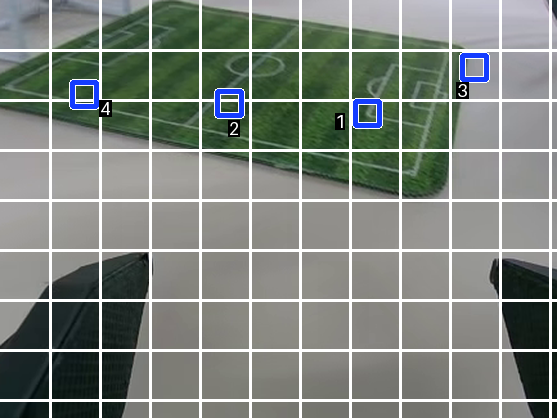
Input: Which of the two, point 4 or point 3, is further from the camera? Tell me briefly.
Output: Depth comparison of point 4 and point 3: the farther is point 3.
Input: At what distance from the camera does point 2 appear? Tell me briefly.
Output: Point 2 appears at a camera distance of 24.7 cm.
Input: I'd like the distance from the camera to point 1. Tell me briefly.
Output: Point 1 is at a depth of 24.7 cm.
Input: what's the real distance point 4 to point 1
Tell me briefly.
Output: The direct distance between point 4 and point 1 works out to 13.6 cm.
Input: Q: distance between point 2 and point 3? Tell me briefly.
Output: Measured point to point, point 2 and point 3 are 16.2 cm apart.
